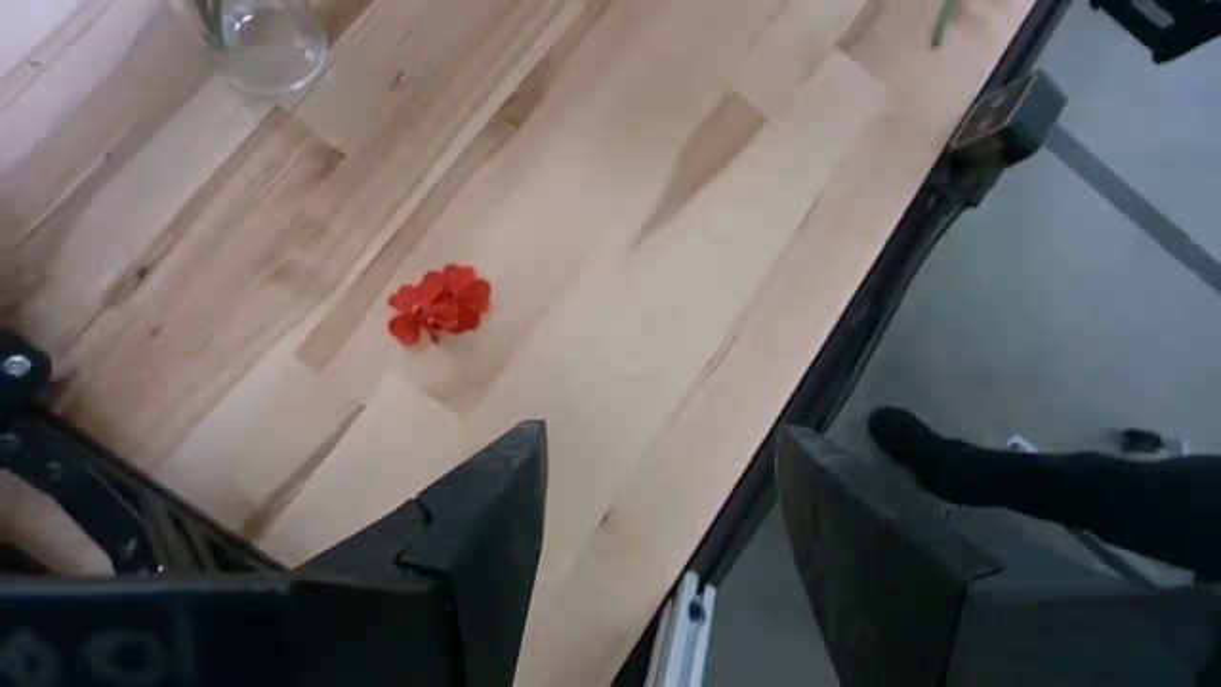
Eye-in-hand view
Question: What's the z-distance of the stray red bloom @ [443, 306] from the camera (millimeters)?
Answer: 314 mm.

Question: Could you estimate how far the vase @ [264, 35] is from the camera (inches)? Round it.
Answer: 13 in.

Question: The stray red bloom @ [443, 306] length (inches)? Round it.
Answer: 2 in.

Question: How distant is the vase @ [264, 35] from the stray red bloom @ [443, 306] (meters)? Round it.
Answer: 0.17 m.

